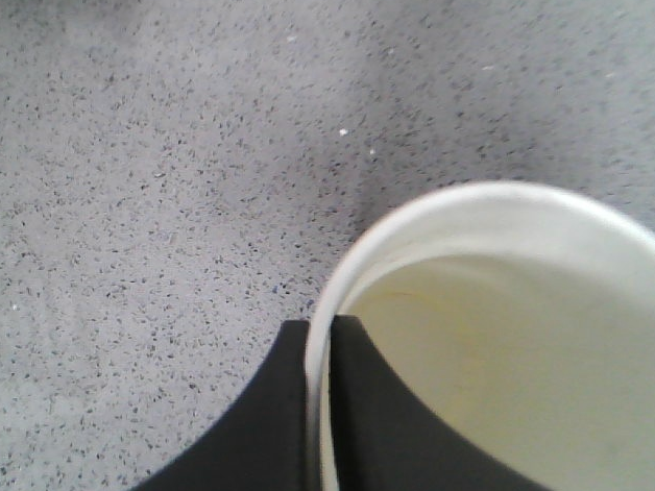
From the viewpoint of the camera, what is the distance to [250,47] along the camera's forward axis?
26.3 cm

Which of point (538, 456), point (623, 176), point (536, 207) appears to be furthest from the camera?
point (623, 176)

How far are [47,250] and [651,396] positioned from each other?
0.837 ft

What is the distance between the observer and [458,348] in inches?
8.27

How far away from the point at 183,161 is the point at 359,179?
8.9 centimetres

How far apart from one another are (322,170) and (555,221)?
148mm

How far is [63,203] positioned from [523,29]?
244 millimetres

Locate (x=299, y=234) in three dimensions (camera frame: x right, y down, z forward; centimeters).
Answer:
(-1.3, -0.5, 24.4)

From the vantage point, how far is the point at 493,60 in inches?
9.74

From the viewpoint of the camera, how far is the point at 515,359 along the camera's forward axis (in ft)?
0.574

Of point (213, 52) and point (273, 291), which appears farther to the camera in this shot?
point (213, 52)

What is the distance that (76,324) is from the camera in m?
0.249

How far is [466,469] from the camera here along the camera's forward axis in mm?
64

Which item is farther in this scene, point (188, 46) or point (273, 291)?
point (188, 46)

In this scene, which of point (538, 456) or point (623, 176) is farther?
point (623, 176)

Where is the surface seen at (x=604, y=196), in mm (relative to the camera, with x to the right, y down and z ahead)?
(123, -22, 232)

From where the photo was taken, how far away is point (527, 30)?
24.8 centimetres

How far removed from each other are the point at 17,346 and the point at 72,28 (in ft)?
0.559

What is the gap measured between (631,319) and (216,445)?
0.337 feet

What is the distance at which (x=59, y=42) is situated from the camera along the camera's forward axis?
275mm

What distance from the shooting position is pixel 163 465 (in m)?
0.233

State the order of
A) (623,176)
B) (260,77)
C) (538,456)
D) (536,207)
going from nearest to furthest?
1. (536,207)
2. (538,456)
3. (623,176)
4. (260,77)

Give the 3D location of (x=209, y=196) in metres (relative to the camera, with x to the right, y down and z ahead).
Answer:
(-0.059, -0.024, 0.252)
